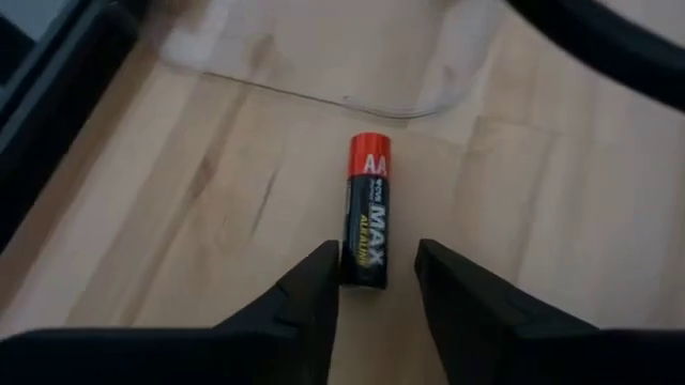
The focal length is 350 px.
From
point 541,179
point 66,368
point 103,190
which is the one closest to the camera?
point 66,368

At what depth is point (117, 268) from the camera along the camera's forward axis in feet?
0.403

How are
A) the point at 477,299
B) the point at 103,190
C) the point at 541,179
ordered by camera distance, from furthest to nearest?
the point at 103,190 → the point at 541,179 → the point at 477,299

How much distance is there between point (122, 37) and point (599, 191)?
197 millimetres

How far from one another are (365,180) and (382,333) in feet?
0.153

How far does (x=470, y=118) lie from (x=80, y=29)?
0.161 metres

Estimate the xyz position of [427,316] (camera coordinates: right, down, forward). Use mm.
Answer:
(23, 33, 96)

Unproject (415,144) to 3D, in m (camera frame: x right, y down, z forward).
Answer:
(0.025, -0.018, 0.122)

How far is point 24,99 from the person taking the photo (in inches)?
5.25

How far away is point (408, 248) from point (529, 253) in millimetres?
36

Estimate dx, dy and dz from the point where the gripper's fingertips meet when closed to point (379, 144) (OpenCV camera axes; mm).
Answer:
(1, -35, 2)

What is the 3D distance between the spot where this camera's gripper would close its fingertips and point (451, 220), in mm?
27

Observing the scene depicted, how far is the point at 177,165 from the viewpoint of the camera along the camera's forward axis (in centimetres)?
13.3

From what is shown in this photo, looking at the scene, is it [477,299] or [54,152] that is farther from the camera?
[54,152]

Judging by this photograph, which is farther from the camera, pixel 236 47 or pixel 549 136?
pixel 236 47

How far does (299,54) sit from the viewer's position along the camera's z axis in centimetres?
14.3

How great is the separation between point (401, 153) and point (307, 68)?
53mm

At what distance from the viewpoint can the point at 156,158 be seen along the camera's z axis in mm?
136

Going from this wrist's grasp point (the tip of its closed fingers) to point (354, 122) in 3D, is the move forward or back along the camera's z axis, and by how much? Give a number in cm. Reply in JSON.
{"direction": "forward", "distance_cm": 1.9}

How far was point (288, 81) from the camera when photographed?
0.139m

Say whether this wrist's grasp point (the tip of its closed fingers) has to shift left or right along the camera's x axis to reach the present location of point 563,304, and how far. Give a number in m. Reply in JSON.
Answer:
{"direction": "right", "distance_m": 0.053}

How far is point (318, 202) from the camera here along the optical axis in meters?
0.120

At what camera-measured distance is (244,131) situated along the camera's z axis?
134 mm

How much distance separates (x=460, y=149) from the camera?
0.119 meters

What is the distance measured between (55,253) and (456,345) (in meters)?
0.143

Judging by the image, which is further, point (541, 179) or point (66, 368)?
point (541, 179)

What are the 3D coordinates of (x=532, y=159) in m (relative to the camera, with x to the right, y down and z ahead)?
(0.062, -0.012, 0.114)
